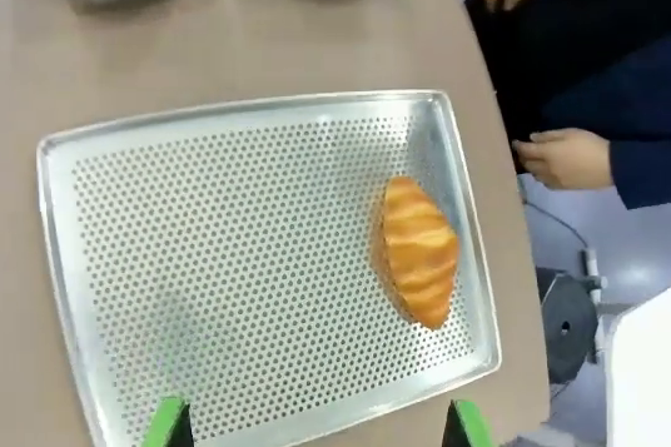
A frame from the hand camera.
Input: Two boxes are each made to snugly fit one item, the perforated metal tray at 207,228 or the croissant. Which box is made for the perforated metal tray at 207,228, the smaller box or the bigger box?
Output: the bigger box
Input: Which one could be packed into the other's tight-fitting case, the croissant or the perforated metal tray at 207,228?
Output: the croissant
